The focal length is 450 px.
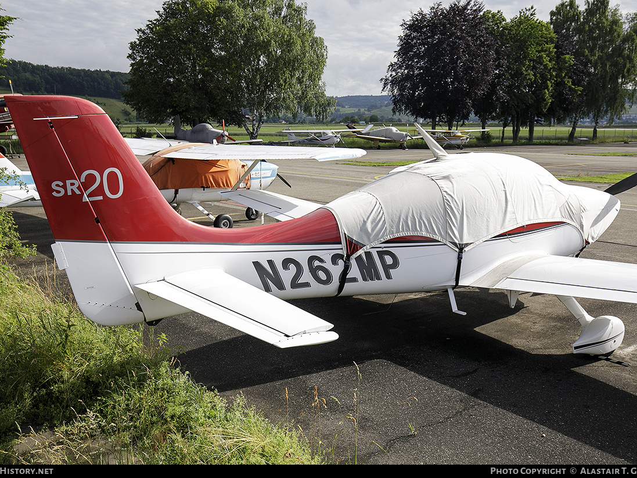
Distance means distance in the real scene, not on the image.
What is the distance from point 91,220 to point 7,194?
34.5ft

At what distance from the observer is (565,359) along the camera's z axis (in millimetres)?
5807

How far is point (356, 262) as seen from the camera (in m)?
5.75

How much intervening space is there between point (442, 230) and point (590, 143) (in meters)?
74.0

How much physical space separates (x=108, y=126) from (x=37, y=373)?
273cm

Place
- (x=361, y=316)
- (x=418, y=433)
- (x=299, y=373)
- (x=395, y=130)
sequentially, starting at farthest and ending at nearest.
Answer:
(x=395, y=130), (x=361, y=316), (x=299, y=373), (x=418, y=433)

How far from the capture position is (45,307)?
6153 mm

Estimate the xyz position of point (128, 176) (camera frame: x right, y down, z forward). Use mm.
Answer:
(-1985, -650, 4786)

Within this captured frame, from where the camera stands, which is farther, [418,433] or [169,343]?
[169,343]

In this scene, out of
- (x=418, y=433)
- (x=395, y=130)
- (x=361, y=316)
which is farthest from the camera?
(x=395, y=130)

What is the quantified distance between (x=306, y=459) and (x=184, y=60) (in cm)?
5600

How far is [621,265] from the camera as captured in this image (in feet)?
18.6

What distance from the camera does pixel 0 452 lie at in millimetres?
3810

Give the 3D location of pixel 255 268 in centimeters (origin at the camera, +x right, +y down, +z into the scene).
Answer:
(-73, 35, 531)

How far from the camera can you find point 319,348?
20.6 feet

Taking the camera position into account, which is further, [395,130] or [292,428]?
[395,130]

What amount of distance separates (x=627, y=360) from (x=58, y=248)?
6.89m

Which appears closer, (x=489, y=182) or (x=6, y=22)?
(x=489, y=182)

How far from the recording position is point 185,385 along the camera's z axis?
4586mm

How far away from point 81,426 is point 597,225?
7669mm

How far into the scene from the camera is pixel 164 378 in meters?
4.62

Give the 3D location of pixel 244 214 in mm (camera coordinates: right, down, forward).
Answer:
(-2627, -862, 16103)

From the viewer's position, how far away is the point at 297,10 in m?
55.6
